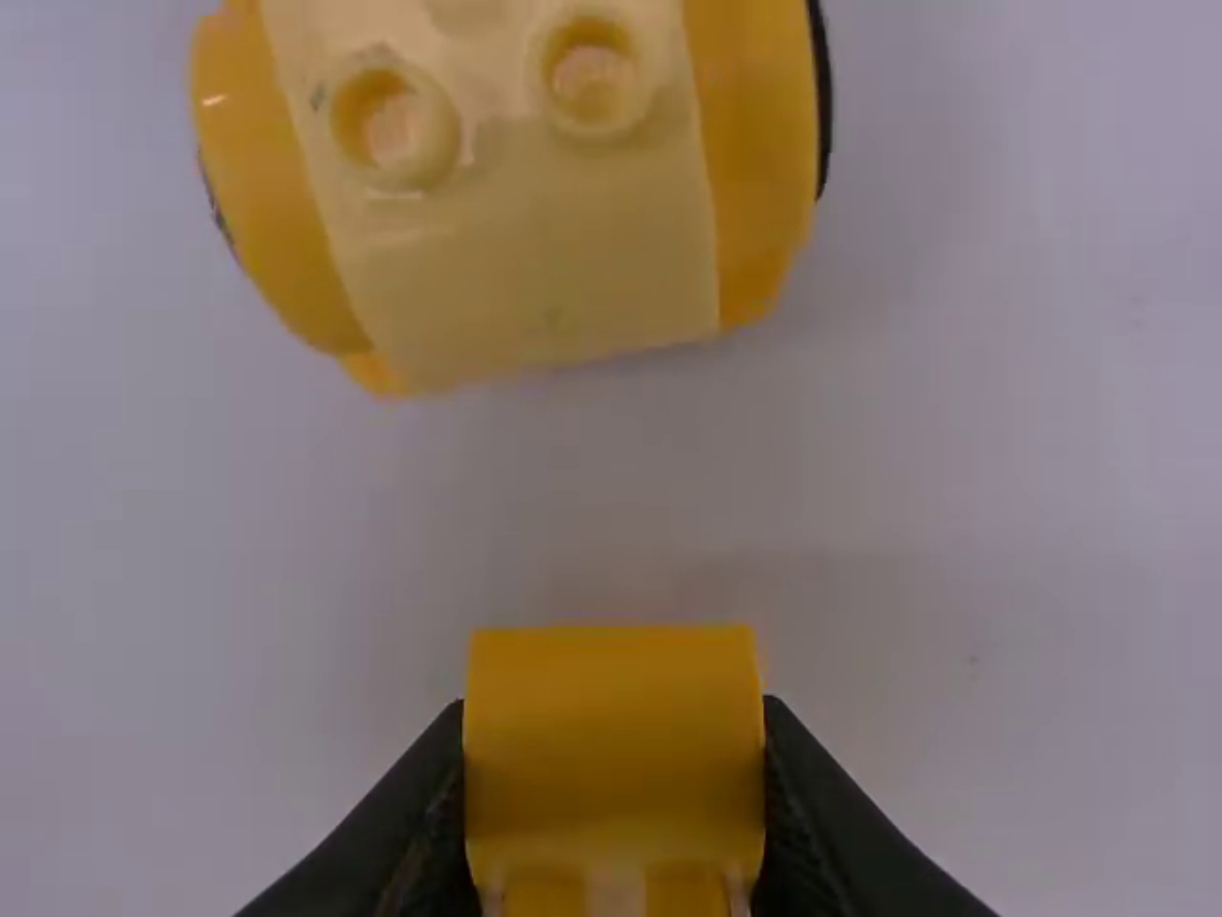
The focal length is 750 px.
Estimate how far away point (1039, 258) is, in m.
0.100
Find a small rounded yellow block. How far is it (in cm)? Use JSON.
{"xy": [468, 190], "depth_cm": 6.1}
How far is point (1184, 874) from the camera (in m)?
0.133
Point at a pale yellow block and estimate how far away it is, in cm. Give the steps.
Position in the image: (548, 239)
Edge pixels: (318, 200), (701, 138)
Apparent size = sqrt((701 - 318)**2 + (200 - 138)**2) = 388 px
Physical size ~ 3.2 cm
Depth = focal length * physical size / apparent size = 750 * 3.2 / 388 = 6.2 cm
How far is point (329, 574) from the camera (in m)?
0.114
